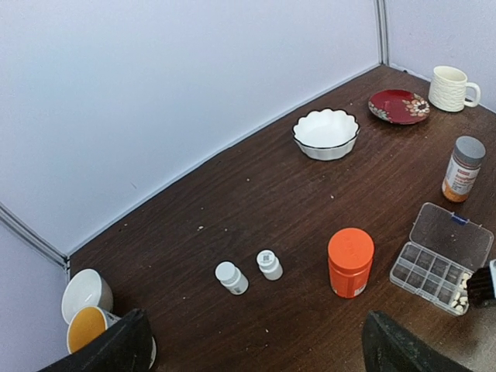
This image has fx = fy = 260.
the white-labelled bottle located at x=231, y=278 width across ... 0.031 m.
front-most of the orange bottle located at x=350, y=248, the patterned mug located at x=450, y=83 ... The orange bottle.
